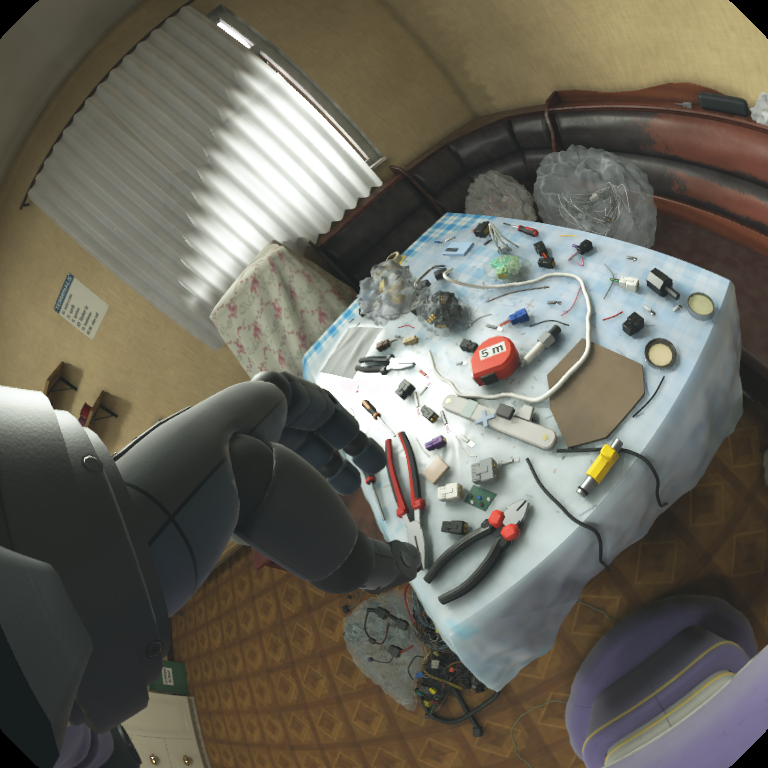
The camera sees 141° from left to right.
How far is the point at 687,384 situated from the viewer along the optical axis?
24.3 centimetres

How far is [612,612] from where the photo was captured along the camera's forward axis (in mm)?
571

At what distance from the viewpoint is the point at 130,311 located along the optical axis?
3.818 ft

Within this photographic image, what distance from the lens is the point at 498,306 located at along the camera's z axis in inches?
19.95

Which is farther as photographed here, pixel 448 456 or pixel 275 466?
pixel 448 456

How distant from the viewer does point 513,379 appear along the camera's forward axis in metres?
0.416

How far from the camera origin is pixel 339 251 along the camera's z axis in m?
1.264

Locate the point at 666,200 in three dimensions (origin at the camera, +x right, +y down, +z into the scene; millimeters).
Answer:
(927, -602, 587)

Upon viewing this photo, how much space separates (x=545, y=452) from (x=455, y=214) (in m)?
0.736

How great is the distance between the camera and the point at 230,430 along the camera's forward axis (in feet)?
0.224

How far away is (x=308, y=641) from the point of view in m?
1.122

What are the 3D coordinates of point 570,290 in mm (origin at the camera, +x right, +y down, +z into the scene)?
(299, -150, 422)

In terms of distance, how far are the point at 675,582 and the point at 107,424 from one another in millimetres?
2748

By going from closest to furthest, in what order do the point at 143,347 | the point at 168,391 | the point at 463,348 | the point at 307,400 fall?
the point at 307,400, the point at 463,348, the point at 143,347, the point at 168,391

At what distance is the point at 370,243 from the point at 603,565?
4.468 ft

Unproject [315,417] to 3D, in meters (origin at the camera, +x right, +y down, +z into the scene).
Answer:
(-0.031, 0.015, 0.136)

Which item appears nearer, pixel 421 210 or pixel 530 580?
pixel 530 580

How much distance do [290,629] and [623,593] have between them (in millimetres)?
1511

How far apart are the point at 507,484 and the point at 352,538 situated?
1.046 feet

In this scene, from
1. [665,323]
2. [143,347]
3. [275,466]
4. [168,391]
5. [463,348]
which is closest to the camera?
[275,466]

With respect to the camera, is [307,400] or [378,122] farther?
[378,122]

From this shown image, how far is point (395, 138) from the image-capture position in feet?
3.883

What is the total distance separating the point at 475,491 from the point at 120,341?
5.754ft
